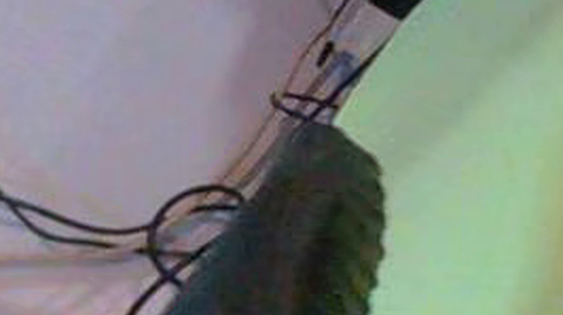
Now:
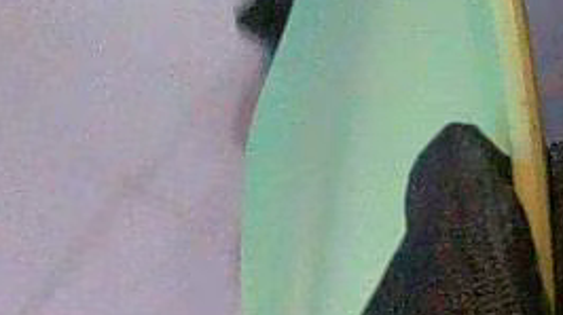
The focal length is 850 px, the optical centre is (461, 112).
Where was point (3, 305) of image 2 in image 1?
out of view
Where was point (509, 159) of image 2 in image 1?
on the gripper
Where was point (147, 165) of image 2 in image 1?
out of view
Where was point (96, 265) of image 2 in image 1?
out of view
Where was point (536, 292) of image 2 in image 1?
on the gripper
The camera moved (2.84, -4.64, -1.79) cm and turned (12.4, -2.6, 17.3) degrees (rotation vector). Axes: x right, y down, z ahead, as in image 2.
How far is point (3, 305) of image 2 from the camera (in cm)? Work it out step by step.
In image 1: out of view, so can't triangulate
Depth ≈ 72.2 cm
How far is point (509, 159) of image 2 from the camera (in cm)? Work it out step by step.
In image 1: it moves with the camera, so can't triangulate
Depth ≈ 8.5 cm
